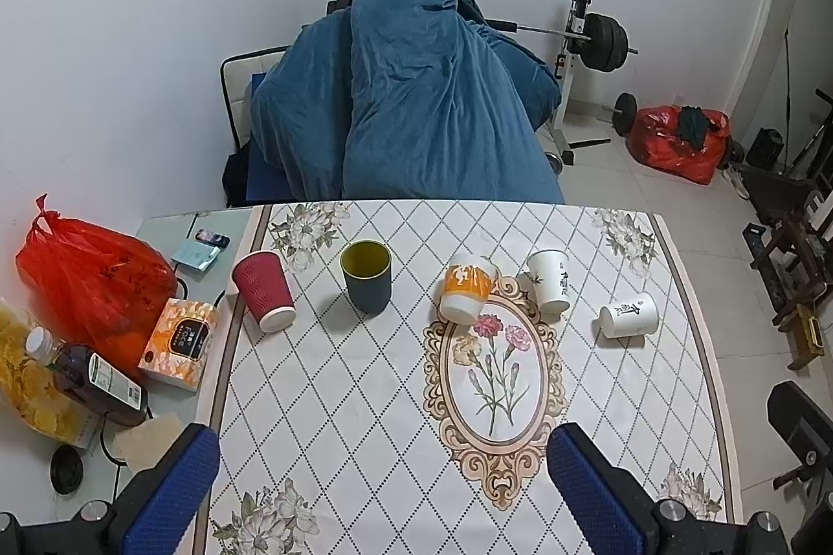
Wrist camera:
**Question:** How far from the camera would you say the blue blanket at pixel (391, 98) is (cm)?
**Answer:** 79.9cm or so.

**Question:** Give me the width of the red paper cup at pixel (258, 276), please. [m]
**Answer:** Roughly 0.073m.

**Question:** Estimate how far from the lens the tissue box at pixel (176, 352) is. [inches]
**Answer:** 21.5in.

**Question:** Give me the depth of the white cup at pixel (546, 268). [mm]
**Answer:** 583mm, roughly.

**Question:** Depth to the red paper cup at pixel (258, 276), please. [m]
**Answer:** Approximately 0.587m.

